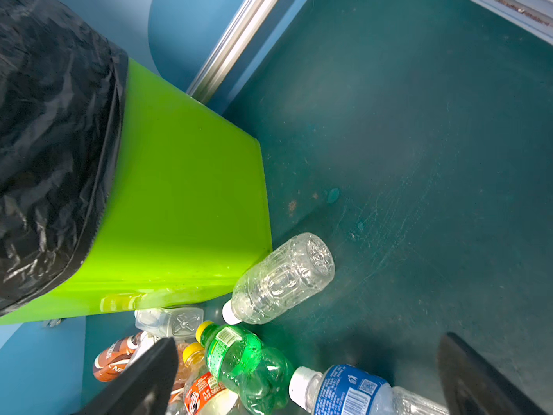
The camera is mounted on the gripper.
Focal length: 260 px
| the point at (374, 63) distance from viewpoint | 32.9 centimeters |
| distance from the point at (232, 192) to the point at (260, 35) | 29.4 centimeters |
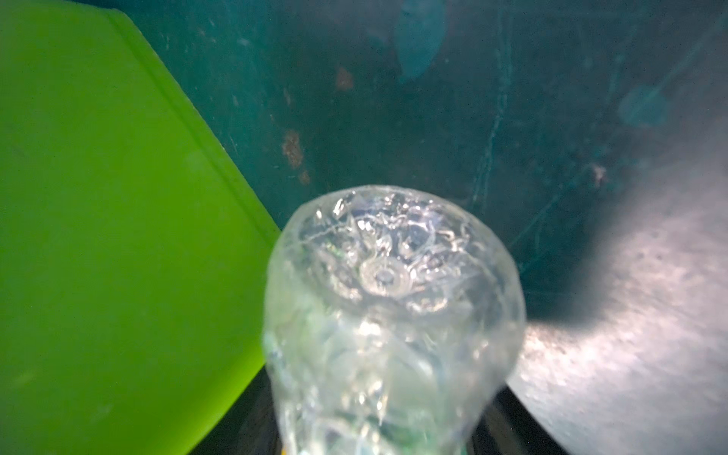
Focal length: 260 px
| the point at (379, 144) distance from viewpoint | 9.6 centimeters |
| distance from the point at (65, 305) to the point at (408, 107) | 13.3 centimeters |
